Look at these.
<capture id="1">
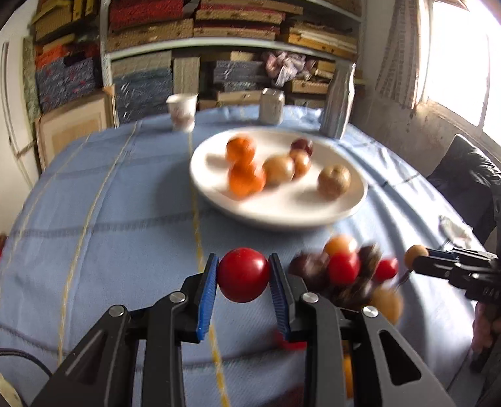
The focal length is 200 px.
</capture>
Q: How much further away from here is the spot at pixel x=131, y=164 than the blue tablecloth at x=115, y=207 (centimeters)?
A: 8 cm.
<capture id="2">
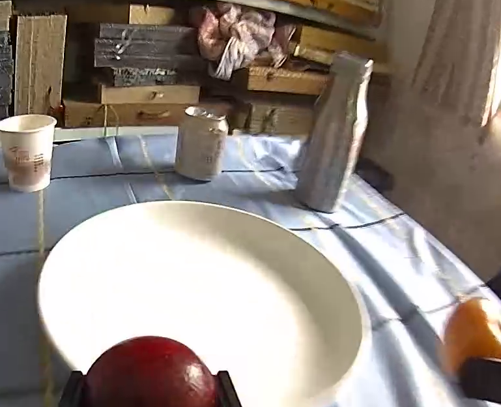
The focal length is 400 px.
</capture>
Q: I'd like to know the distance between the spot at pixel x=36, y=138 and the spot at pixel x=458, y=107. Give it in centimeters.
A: 144 cm.
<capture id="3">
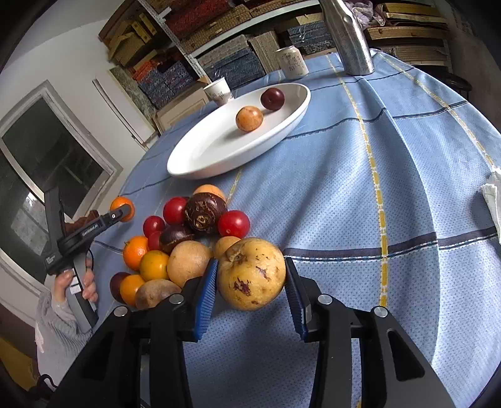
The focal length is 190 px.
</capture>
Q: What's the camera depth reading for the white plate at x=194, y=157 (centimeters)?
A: 32 cm.
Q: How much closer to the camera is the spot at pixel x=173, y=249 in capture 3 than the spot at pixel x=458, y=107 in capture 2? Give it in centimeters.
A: 120 cm.
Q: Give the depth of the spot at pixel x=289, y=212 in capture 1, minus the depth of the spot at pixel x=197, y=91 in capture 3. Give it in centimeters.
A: -92 cm.
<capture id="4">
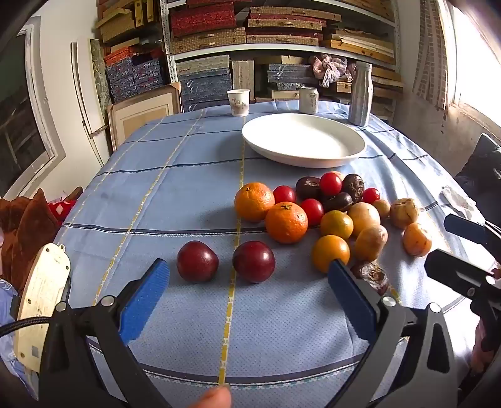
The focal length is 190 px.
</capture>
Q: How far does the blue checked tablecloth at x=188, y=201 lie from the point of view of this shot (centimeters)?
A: 27 cm.
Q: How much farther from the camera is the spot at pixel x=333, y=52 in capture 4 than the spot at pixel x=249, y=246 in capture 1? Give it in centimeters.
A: 78 cm.
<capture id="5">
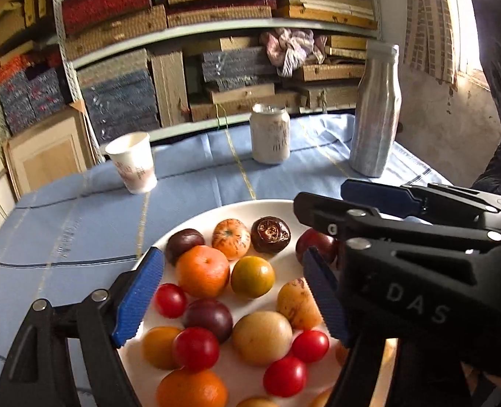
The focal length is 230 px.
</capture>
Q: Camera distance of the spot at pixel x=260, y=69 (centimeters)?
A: 104 cm.
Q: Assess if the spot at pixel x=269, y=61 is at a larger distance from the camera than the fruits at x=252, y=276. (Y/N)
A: Y.
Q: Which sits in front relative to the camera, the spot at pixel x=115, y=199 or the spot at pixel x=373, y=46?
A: The spot at pixel x=373, y=46.
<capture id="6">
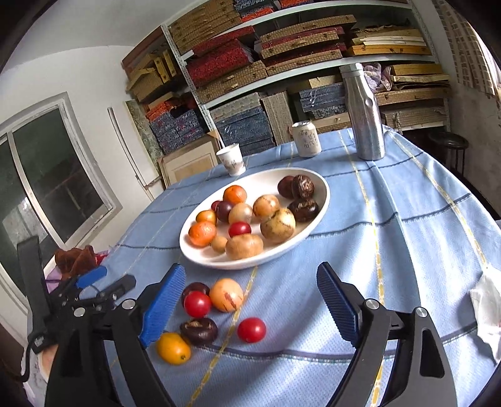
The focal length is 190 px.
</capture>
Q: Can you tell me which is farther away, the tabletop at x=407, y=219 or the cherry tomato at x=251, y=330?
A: The tabletop.
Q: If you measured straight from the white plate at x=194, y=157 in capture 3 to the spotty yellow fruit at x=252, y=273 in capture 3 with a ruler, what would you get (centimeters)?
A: 28 cm.
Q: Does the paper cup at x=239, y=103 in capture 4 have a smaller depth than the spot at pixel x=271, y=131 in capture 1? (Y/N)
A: N.
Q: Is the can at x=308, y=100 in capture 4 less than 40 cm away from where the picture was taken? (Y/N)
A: N.
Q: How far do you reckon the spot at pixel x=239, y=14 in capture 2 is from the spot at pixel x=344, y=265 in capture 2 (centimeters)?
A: 120 cm.
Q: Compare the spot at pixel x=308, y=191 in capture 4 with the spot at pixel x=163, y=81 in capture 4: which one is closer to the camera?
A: The spot at pixel x=308, y=191 in capture 4.
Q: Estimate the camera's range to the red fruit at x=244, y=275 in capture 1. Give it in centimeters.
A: 10 cm.
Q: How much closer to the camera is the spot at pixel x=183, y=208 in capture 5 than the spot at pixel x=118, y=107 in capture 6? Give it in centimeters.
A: 88 cm.
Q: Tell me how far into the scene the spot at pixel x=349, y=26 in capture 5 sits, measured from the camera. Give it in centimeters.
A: 94 cm.
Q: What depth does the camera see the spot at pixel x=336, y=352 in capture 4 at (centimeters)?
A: 10 cm.
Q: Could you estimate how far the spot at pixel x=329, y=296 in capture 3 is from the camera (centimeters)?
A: 7 cm.
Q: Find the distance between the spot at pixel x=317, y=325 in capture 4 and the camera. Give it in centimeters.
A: 13 cm.
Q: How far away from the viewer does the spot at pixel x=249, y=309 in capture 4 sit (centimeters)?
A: 15 cm.
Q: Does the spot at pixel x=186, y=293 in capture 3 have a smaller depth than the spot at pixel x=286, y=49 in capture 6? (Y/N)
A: Y.
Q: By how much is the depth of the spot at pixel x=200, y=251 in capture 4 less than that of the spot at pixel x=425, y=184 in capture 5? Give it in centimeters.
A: 12 cm.
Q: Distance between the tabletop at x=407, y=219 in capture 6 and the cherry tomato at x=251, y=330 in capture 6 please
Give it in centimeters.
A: 23 cm.
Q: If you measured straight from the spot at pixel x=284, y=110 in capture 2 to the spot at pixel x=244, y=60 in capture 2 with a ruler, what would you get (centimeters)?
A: 26 cm.
